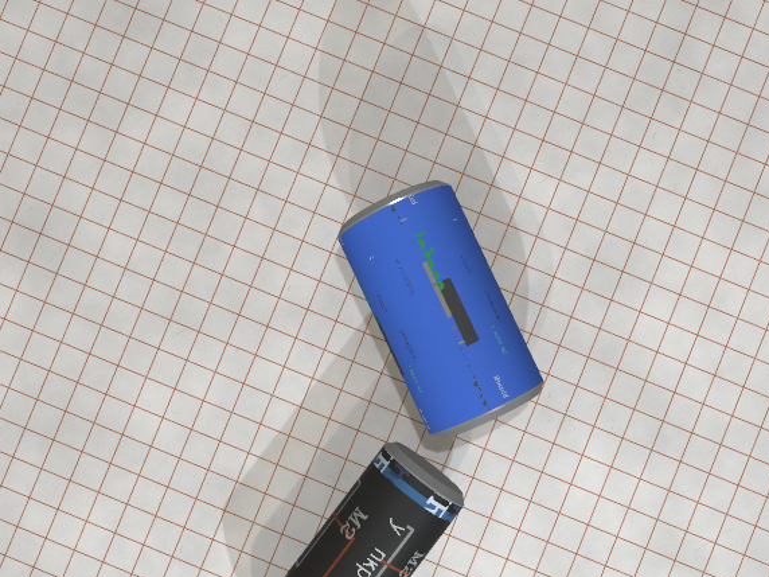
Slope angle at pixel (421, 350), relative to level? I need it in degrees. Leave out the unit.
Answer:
33
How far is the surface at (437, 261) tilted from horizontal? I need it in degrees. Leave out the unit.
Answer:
14
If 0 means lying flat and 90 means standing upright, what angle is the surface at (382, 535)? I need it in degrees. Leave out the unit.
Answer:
0
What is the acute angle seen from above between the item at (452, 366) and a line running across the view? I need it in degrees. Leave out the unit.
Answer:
65
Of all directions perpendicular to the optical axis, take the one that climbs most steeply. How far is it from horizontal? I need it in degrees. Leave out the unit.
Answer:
5
